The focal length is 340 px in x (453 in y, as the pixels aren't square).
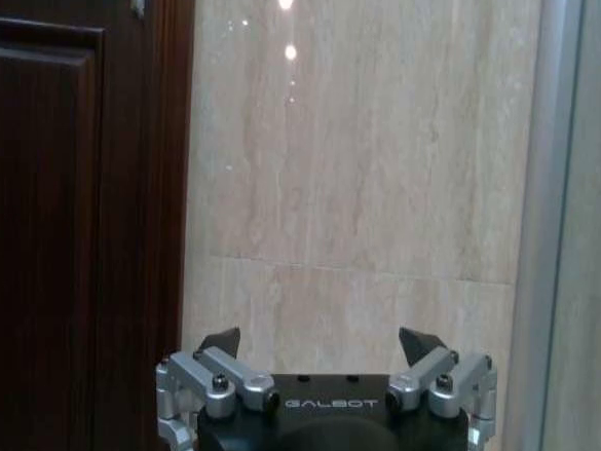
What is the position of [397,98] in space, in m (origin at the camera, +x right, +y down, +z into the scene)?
(0.141, -0.140, 0.486)

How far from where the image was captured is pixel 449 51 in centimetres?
48.4

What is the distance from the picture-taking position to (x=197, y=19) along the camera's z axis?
0.47 meters

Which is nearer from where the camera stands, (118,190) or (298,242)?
(298,242)

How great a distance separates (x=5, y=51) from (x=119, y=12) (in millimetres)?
201

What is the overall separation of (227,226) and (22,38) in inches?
17.63

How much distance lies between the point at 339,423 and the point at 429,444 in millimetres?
32

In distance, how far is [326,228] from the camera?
0.49m

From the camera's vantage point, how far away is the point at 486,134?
0.49 meters

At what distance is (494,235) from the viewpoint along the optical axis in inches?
19.53

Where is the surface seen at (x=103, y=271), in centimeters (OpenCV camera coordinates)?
(-35.1, 6.2, 59.1)

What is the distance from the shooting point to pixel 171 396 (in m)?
0.15

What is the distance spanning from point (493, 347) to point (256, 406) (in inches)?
19.61

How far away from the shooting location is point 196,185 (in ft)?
1.59

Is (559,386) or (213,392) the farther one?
(559,386)

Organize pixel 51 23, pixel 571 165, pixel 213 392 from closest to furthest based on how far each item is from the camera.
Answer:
pixel 213 392 → pixel 571 165 → pixel 51 23

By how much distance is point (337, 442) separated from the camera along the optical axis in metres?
0.11

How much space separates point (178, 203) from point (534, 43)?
0.55m

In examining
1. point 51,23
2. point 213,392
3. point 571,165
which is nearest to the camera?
point 213,392

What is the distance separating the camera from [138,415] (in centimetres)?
48.9

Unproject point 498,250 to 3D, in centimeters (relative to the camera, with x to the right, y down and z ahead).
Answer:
(29.9, 2.8, 49.7)

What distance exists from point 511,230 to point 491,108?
14.1 cm
